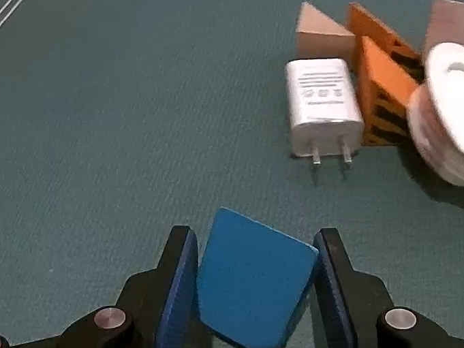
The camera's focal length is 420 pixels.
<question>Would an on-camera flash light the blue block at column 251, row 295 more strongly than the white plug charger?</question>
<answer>yes</answer>
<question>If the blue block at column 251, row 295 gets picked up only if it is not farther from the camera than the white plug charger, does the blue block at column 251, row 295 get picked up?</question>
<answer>yes</answer>
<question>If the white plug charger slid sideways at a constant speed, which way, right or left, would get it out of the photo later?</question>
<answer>left</answer>
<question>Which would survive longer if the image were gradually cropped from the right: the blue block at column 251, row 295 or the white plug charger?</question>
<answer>the blue block</answer>
